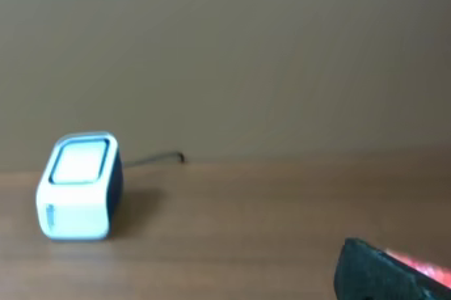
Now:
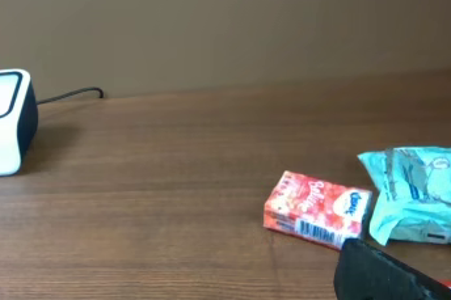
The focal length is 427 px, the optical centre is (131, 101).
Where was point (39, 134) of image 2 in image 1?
[125, 198]
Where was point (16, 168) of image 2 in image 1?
[104, 233]
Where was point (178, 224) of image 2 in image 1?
out of view
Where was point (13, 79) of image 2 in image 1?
[102, 145]
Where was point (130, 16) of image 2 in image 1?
[212, 84]
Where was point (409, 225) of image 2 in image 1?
out of view
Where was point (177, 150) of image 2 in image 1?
[264, 220]
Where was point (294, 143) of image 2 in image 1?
[392, 219]
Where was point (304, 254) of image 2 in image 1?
out of view
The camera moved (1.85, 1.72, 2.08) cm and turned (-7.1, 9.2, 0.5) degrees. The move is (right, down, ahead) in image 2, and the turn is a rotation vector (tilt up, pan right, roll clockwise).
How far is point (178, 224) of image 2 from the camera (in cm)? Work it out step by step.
Match in image 1: out of view, so can't triangulate
Depth ≈ 38.1 cm
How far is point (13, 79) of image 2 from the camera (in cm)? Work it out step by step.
Match in image 1: (102, 145)
Lens distortion: small
Without the rotation = (102, 145) rotated by (7.1, -9.2, -0.5) degrees = (32, 93)
Parallax in x = 32 − 13 = 19 px
Pixels from centre = 32 − 131 = -99 px
Depth = (focal length × move right − pixels from centre × move ahead) ÷ parallax = (427 × 1.85 − (-99) × 2.08) ÷ 19 = (789.95 − (-205.92)) ÷ 19 = 995.87 ÷ 19 = 52.4 cm
